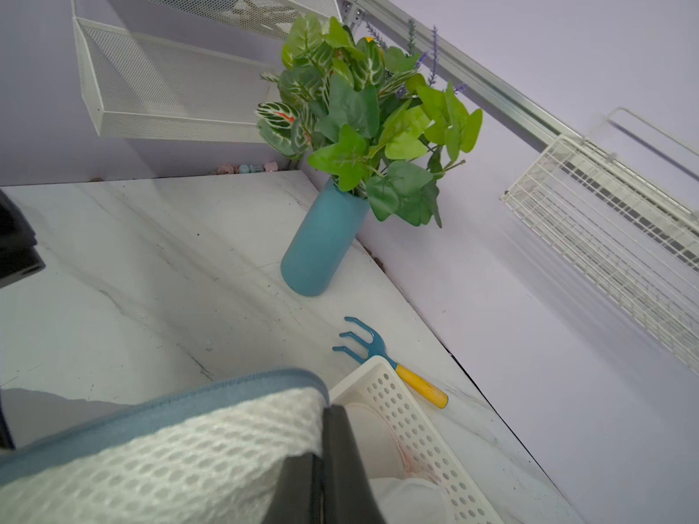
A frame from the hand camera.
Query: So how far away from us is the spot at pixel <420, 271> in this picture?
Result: approximately 640 mm
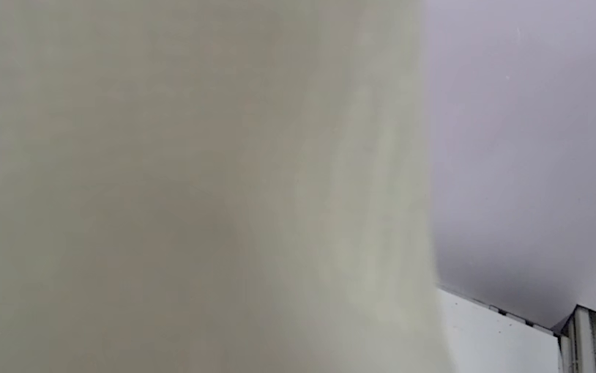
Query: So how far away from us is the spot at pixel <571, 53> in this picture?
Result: approximately 511 mm
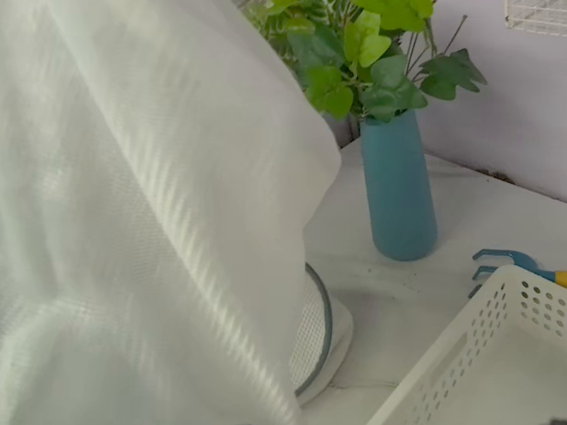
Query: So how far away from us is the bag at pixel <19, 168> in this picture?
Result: approximately 143 mm
